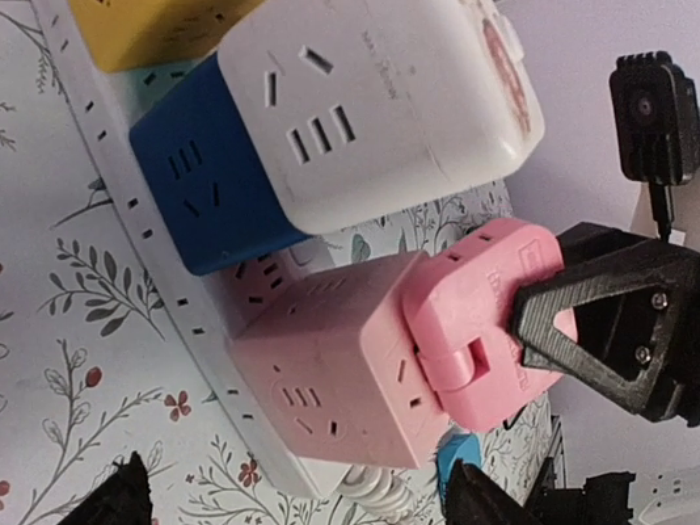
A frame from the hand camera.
### In top-left-origin pixel coordinates, would checking whether the y of the larger white charger at pixel (389, 33) exceeds the y of the pink socket cube at pixel (329, 365) return true?
no

### Which of the pink socket cube at pixel (329, 365) or the larger white charger at pixel (389, 33) survives longer if the picture is cropped upward from its bottom?
the larger white charger

